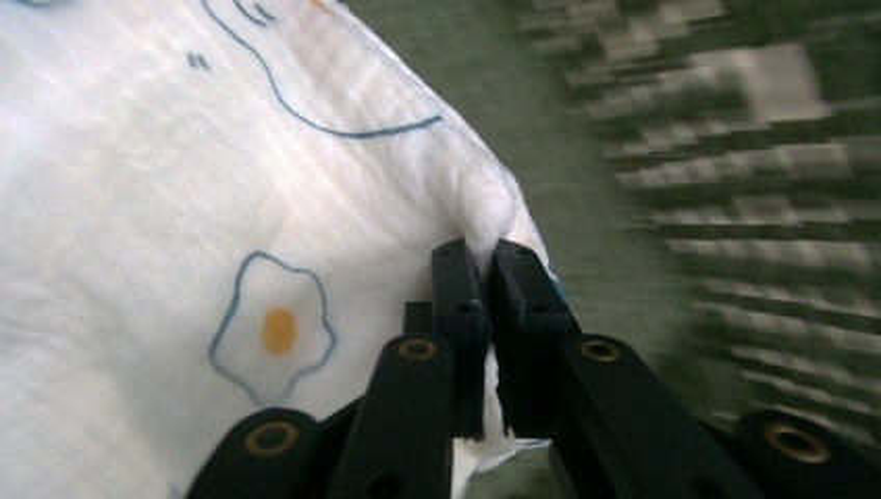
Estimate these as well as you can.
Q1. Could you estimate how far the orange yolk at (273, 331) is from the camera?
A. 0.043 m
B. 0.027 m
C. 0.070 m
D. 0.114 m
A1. D

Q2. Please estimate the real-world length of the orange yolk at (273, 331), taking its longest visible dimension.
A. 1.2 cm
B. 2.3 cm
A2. A

